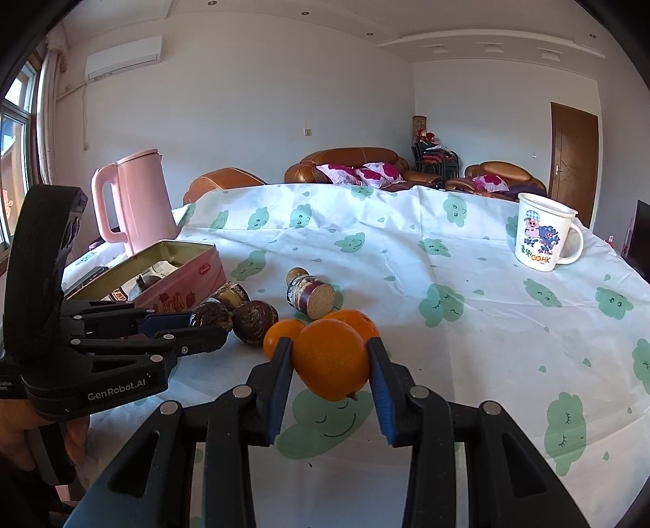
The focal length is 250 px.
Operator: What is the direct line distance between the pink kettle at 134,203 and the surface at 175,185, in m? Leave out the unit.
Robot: 2.059
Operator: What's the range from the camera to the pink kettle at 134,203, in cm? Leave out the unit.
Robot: 37.8
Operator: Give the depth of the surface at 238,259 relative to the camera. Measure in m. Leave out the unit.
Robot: 0.337
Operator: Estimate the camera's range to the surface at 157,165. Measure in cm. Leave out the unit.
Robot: 39.8
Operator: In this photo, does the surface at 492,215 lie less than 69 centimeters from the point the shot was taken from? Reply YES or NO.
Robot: YES
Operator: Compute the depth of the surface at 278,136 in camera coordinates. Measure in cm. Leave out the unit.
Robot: 246.6
